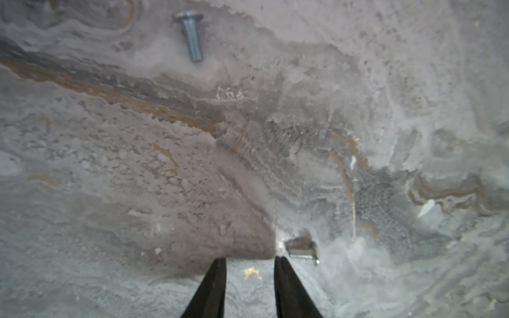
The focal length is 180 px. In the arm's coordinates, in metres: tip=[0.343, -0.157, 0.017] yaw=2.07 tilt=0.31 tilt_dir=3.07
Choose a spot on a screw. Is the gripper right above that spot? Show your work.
Screw: at (188, 17)
Spot straight below the gripper: (249, 258)
Offset right in the picture ≈ -0.024 m
Offset up in the picture ≈ 0.105 m
Picture right, in the arm's axes = (cos(yaw), sin(yaw)) = (cos(2.07), sin(2.07)) = (-0.479, 0.878)
Picture up, in the arm's axes = (-sin(yaw), cos(yaw)) = (-0.878, -0.479)
Move = offset right * picture right + offset up * picture up = -0.024 * (-0.479, 0.878) + 0.105 * (-0.878, -0.479) = (-0.081, -0.071) m
Target = tip + move = (0.343, -0.157) + (-0.081, -0.071) = (0.262, -0.228) m
Distance to move = sqrt((-0.081)^2 + (-0.071)^2) = 0.108 m
Lined up (within 0.02 m)? 0.108 >= 0.02, so no
